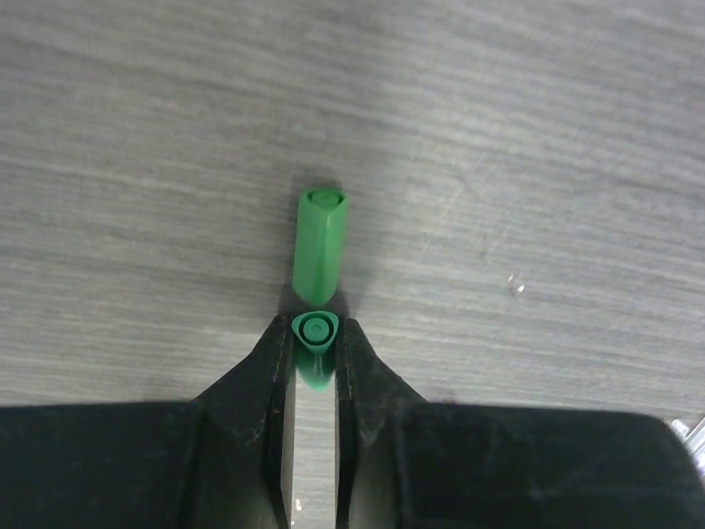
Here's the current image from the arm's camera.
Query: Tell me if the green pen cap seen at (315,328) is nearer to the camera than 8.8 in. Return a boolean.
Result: true
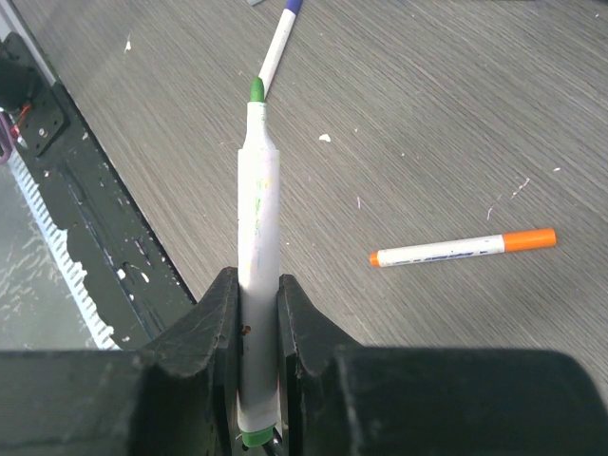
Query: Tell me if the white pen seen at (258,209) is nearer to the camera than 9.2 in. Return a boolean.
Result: true
